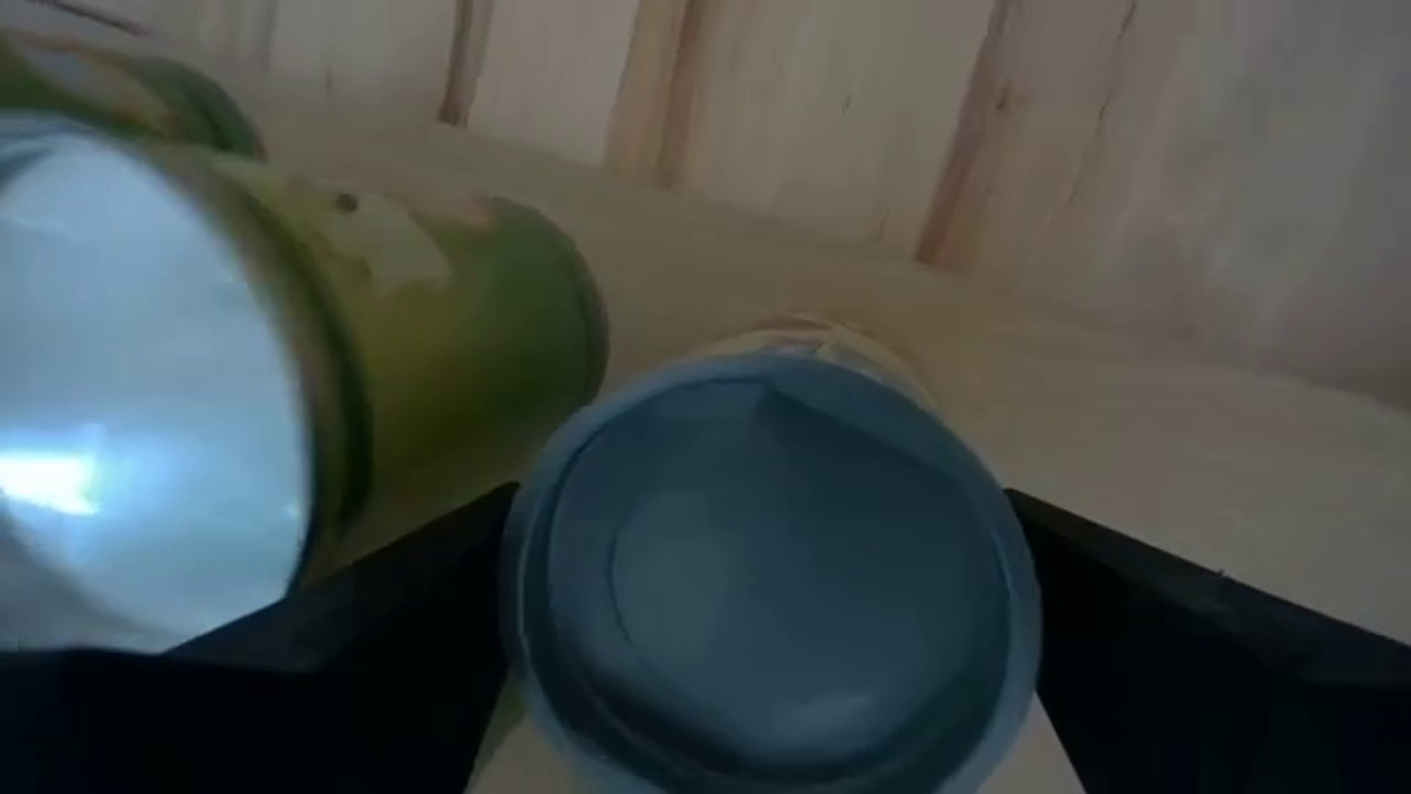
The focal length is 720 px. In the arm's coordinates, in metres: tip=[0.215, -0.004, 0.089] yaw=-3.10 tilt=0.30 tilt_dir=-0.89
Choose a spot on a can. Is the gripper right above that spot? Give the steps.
Can: at (144, 98)
Going straight down, the gripper lands at: (776, 529)
Gap right in the image ≈ -0.139 m
Gap up in the image ≈ 0.081 m
Image right, in the arm's axes = (cos(yaw), sin(yaw)) = (cos(-3.10), sin(-3.10)) = (-0.999, -0.042)
Image up, in the arm's axes = (-sin(yaw), cos(yaw)) = (0.042, -0.999)
Move = gap right × image right + gap up × image up = -0.139 × (-0.999, -0.042) + 0.081 × (0.042, -0.999) = (0.142, -0.075) m
New position = tip + move = (0.215, -0.004) + (0.142, -0.075) = (0.357, -0.079) m
Length of the move = √(0.142² + (-0.075)²) = 0.161 m
Lined up (within 0.02 m)? 0.161 ≥ 0.02, so no
